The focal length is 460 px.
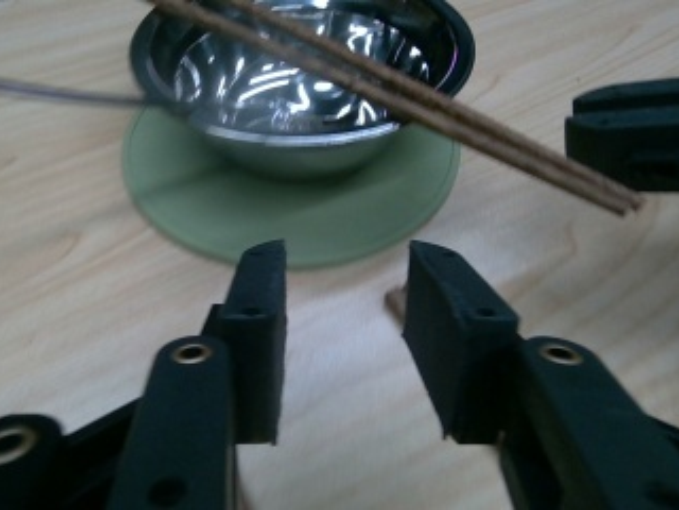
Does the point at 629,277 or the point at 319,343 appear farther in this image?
the point at 629,277

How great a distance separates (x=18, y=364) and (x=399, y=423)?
0.432 ft

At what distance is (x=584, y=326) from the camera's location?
0.173 metres

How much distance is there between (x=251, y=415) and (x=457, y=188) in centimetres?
16.3

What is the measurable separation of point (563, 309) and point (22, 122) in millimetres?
268

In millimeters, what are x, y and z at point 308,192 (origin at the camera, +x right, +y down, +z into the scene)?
(-14, -27, 199)

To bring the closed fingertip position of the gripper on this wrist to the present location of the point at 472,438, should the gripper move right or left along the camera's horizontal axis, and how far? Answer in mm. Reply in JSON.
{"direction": "right", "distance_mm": 21}

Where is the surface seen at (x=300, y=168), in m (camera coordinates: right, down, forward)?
(-0.016, -0.034, 0.180)

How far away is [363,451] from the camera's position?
0.143 metres

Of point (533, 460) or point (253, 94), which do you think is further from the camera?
point (253, 94)

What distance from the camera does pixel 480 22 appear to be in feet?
0.989

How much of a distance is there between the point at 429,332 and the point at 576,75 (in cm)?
24.6

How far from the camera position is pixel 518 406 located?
70mm

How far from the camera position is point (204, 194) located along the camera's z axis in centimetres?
19.6

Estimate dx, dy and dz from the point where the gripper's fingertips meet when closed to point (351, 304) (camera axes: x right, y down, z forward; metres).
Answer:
(0.004, 0.011, 0.059)

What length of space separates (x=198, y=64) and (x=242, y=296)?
0.166 meters

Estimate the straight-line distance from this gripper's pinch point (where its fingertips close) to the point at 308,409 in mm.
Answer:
56

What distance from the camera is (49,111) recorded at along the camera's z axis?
0.758 feet

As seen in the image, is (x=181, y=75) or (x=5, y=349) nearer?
(x=5, y=349)

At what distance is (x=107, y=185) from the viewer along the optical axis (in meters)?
0.202

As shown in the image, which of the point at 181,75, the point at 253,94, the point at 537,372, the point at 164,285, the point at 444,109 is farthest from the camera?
the point at 253,94

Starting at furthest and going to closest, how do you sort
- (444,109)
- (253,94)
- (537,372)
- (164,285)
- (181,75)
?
(253,94) > (181,75) > (164,285) > (444,109) > (537,372)

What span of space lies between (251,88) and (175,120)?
4.2 cm

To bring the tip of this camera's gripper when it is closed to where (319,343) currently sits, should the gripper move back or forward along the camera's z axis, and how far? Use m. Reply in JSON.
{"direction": "forward", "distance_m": 0.049}

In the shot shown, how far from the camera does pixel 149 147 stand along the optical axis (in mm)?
211

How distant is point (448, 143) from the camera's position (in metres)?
0.224

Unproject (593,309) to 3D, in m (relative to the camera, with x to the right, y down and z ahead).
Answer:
(0.093, 0.020, 0.178)
